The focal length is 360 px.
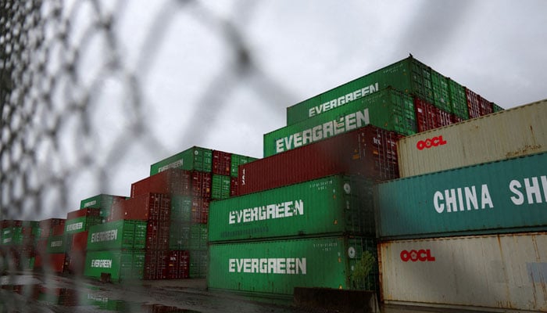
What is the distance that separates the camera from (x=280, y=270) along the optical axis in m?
20.5

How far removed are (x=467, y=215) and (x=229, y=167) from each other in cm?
3073

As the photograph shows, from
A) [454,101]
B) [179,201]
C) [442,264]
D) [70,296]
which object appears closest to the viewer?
[179,201]

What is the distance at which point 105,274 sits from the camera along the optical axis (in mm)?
36406

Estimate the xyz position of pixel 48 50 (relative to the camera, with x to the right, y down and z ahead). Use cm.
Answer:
(-299, -141, 484)

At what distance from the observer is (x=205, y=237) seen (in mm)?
38469

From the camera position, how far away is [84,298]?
854 inches

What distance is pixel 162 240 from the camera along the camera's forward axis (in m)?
37.6

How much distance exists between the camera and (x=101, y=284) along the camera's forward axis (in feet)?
109

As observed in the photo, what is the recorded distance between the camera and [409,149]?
20.5m

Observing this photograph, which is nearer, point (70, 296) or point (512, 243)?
point (512, 243)

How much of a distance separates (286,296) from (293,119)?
15382 millimetres

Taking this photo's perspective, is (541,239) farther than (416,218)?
No

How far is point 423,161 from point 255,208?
33.9 feet

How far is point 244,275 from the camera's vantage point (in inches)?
899

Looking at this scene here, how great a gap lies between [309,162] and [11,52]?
671 inches

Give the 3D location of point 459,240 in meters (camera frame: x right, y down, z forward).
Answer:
(7.94, 3.58, 15.48)

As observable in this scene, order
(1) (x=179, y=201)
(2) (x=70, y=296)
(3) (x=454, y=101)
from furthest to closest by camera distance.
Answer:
(3) (x=454, y=101), (2) (x=70, y=296), (1) (x=179, y=201)

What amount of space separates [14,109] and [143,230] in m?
34.2

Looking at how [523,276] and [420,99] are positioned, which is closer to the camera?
[523,276]

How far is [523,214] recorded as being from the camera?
13938mm

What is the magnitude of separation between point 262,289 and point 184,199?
1931 cm

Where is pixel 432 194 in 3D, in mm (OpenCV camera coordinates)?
(7259, 1730, 16594)
